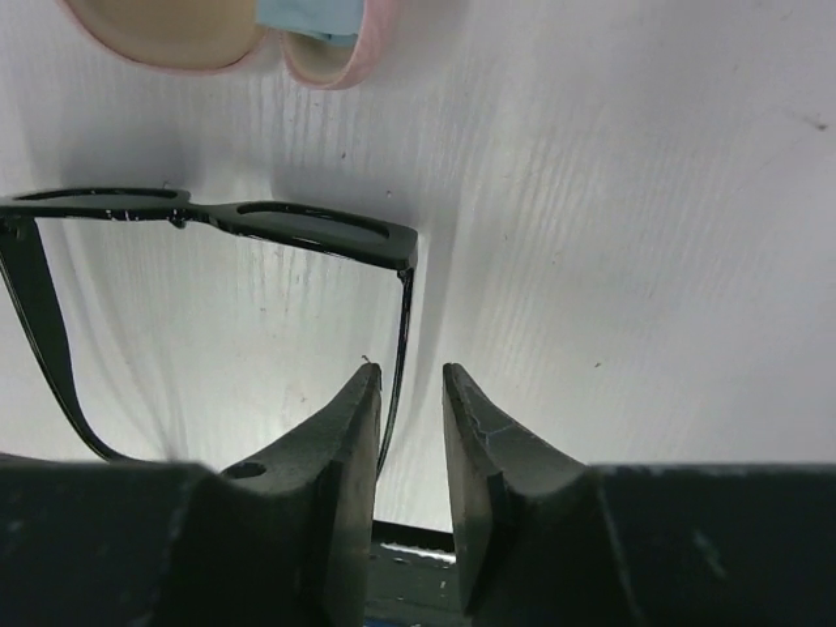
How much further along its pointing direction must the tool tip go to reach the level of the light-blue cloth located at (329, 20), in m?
0.077
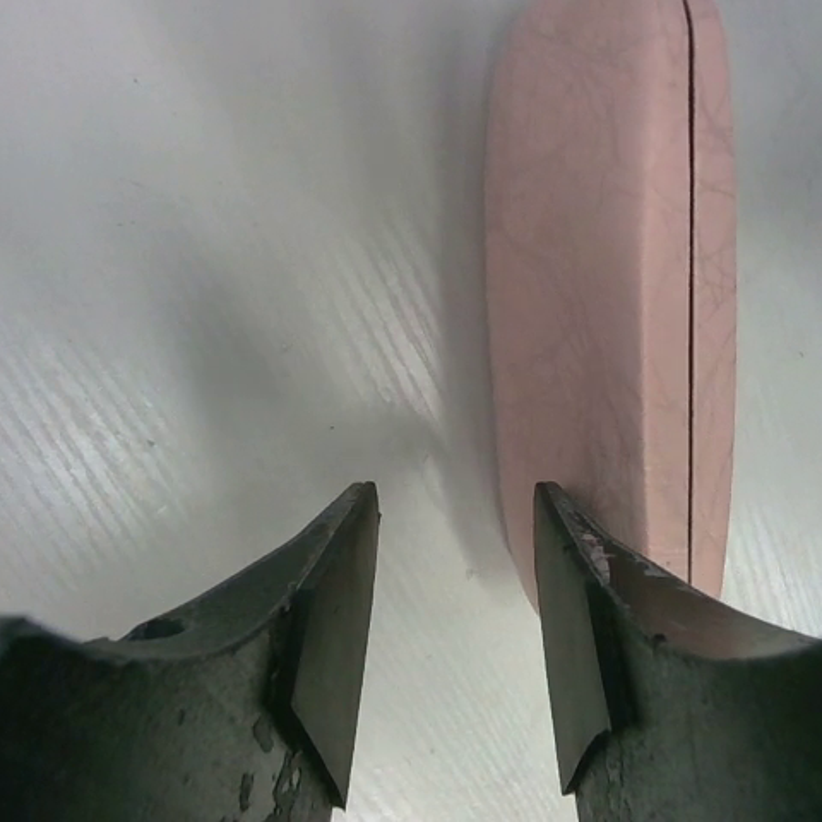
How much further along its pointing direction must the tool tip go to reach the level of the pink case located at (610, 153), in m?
0.037
